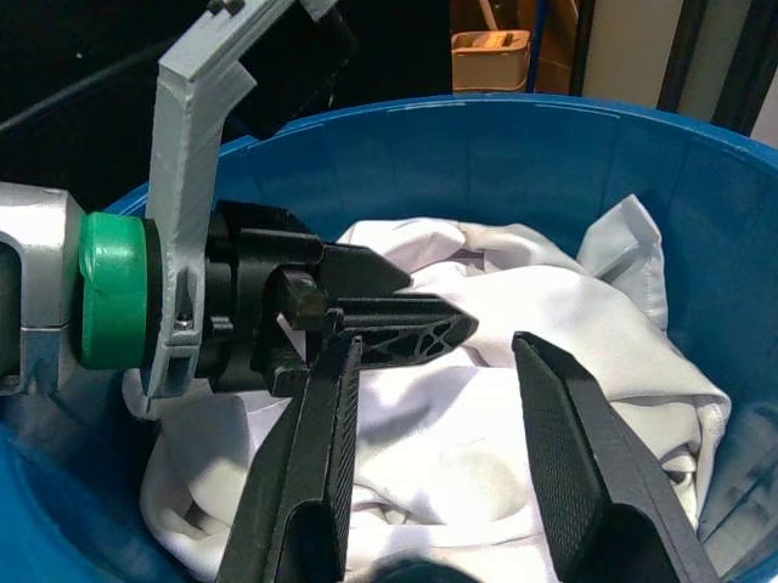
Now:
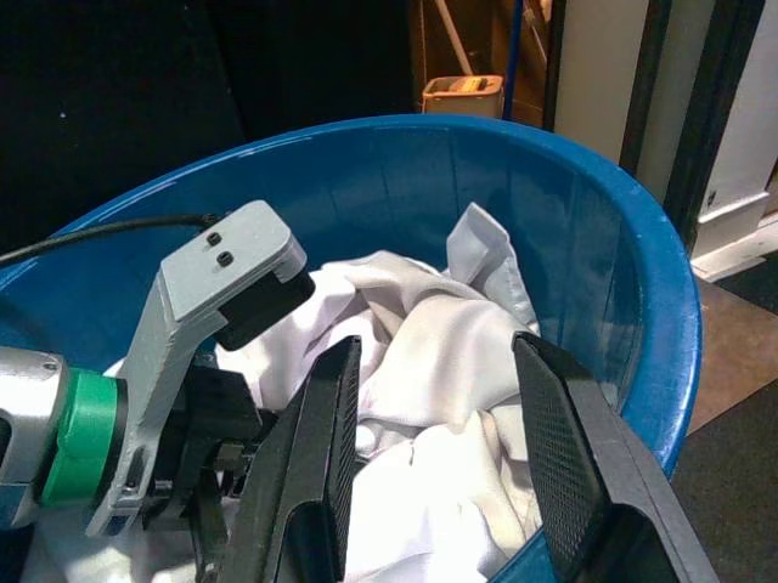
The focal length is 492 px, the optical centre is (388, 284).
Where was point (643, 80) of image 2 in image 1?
[684, 35]
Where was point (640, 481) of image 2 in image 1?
on the gripper
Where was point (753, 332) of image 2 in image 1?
out of view
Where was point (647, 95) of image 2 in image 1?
[686, 51]
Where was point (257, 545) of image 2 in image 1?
on the gripper
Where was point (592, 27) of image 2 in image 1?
out of view
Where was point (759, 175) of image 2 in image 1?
out of view
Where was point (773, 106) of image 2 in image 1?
out of view
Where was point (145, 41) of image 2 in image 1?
out of view
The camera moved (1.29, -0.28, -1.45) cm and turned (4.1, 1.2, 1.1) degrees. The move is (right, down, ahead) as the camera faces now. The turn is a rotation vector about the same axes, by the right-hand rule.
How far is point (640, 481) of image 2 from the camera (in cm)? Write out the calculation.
Match in image 1: it moves with the camera, so can't triangulate
Depth by eye ≈ 6.8 cm
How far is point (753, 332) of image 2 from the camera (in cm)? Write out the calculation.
Match in image 1: out of view, so can't triangulate
Depth by eye ≈ 81.6 cm
